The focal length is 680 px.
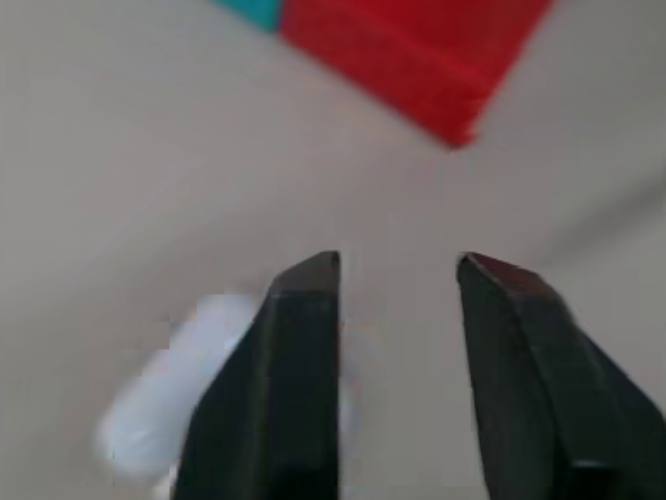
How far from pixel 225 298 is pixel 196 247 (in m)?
0.02

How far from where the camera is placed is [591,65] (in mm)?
242

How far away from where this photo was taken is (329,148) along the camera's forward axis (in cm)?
21.1

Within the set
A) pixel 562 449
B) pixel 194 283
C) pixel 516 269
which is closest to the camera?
pixel 562 449

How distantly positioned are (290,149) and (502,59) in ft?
0.28

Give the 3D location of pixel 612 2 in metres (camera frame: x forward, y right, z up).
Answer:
(0.252, 0.105, 0.093)

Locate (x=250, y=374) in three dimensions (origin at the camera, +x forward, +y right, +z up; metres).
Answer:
(0.072, -0.009, -0.013)

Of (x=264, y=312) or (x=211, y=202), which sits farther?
(x=211, y=202)

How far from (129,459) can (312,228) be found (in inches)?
3.21

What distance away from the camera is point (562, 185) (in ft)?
0.74

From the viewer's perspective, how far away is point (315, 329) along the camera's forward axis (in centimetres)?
7.5

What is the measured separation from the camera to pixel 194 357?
0.16m

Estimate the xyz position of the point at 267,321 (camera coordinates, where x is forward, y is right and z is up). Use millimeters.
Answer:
(78, -7, -8)

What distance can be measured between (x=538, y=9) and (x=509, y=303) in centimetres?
19.6

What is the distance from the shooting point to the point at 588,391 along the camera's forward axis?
0.219 feet

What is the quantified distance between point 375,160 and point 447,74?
0.04m

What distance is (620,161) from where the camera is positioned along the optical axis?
0.23 m

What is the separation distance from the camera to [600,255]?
21.9cm

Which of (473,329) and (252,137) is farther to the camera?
(252,137)

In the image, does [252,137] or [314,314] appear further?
[252,137]

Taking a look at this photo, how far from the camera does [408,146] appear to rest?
21.6 cm

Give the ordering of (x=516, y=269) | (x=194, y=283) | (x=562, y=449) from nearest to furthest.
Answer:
1. (x=562, y=449)
2. (x=516, y=269)
3. (x=194, y=283)
